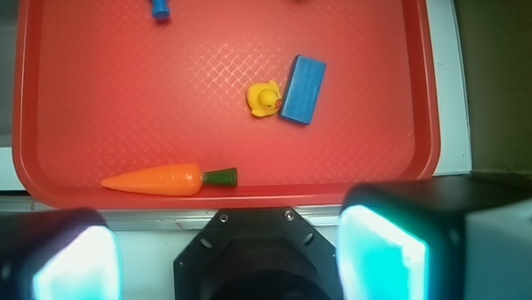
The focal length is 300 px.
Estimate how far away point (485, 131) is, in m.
0.289
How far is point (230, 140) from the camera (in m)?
0.297
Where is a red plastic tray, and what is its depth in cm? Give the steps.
Pixel: (64, 172)
Edge pixels: (15, 60), (432, 54)
Apparent size = √((432 − 15)² + (60 − 54)²) = 417 px
Real size ≈ 42.0 cm
Distance from the camera = focal length × real size ÷ apparent size = 300 × 42.0 ÷ 417 = 30.2 cm
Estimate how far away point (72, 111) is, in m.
0.298
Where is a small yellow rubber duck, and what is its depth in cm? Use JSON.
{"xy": [266, 98], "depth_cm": 27.8}
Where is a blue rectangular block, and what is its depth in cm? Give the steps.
Pixel: (303, 90)
Edge pixels: (293, 121), (311, 58)
Apparent size = √((311 − 293)² + (121 − 58)²) = 66 px
Real size ≈ 6.3 cm
Distance from the camera = focal length × real size ÷ apparent size = 300 × 6.3 ÷ 66 = 28.6 cm
